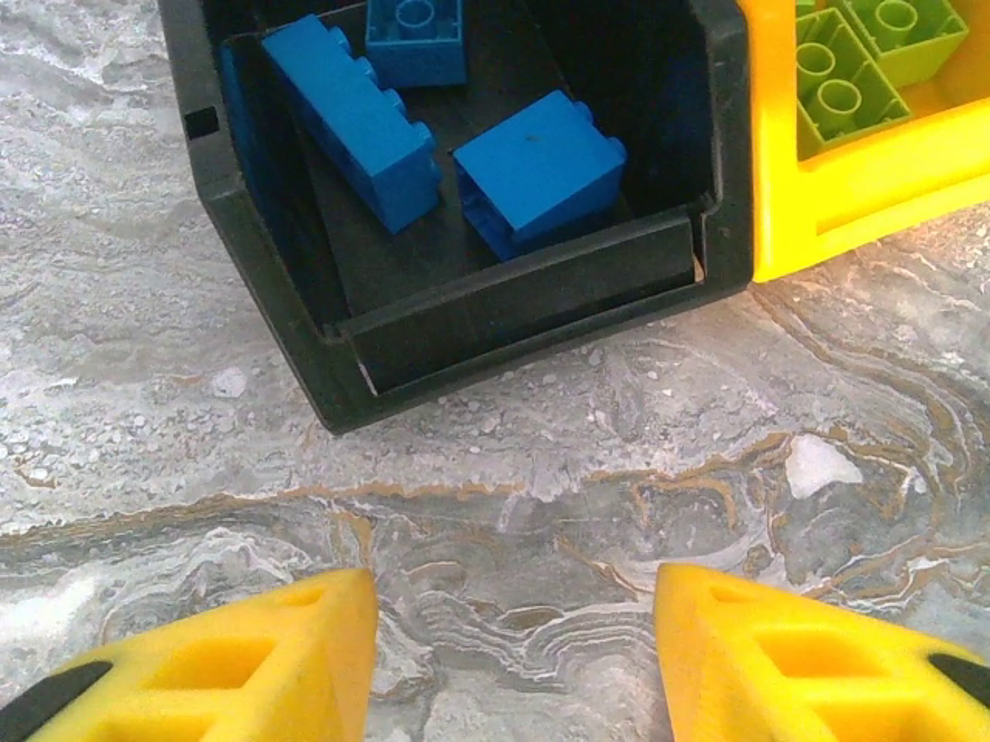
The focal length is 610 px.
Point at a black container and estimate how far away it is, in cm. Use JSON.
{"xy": [382, 320], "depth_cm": 14.6}
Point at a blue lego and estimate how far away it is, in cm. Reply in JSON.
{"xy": [542, 173], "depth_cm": 17.0}
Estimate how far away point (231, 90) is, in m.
0.138
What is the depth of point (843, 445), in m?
0.179
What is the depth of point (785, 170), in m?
0.147
